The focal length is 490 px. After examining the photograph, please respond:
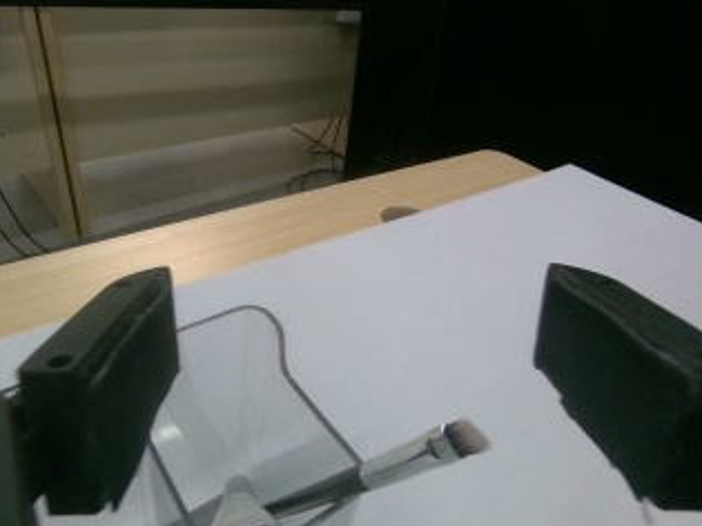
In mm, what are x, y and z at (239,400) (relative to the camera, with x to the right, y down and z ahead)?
(-37, 45, 157)

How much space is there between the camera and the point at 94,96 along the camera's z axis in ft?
3.96

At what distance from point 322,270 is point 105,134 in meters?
1.20

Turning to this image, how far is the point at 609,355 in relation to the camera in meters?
0.08

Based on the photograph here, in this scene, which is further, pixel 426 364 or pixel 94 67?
pixel 94 67

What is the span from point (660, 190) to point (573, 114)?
23.9 cm

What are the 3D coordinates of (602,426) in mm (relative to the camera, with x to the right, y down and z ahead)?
(39, 26, 79)

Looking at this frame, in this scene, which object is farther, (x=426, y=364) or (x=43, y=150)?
(x=43, y=150)

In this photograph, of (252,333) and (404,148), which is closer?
(252,333)

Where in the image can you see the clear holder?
[250, 406]

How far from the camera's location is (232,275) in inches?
12.41

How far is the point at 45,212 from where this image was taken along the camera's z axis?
1.45 meters

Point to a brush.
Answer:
[393, 458]

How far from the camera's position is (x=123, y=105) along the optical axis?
127.2 centimetres

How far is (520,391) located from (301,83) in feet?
5.16

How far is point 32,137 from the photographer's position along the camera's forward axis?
1.14 metres

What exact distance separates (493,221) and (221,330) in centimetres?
34.4

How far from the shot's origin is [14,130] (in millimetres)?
1104

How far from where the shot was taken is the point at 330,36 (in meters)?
1.65
